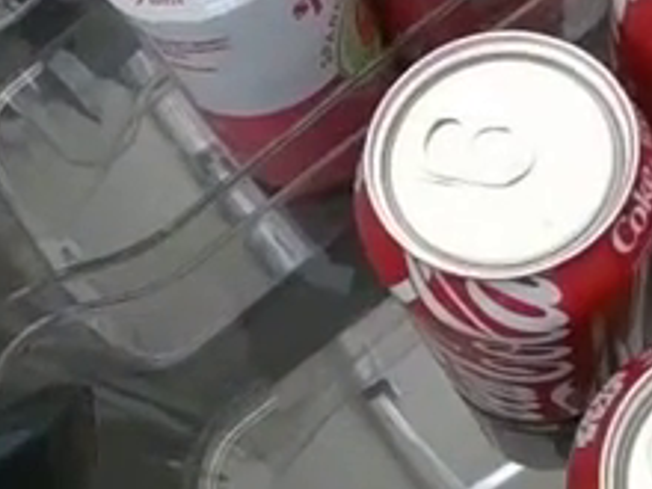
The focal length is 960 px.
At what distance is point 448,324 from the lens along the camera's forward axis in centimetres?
19.8

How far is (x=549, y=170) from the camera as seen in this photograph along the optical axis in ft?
0.62

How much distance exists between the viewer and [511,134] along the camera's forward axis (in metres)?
0.19

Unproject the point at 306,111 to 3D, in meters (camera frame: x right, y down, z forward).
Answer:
(-0.005, -0.039, 0.282)

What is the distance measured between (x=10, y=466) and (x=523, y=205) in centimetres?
12.6

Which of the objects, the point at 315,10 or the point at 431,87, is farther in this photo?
the point at 315,10

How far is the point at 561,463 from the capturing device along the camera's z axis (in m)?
0.29

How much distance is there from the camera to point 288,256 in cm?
33.5

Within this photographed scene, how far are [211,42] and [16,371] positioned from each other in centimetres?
16.0

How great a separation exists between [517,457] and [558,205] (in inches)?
5.07

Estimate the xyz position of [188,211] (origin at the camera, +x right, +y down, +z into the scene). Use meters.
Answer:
(-0.050, -0.012, 0.348)

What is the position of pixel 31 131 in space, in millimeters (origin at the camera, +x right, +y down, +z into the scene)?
(-117, -45, 385)

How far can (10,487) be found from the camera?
0.275 ft

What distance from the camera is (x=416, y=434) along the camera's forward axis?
0.30 meters

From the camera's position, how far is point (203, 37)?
0.814 ft

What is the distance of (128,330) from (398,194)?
0.17m

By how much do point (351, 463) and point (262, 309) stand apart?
0.06m

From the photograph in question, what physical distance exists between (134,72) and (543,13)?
16.2 cm

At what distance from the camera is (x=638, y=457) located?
0.548 ft

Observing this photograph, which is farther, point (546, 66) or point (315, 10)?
point (315, 10)
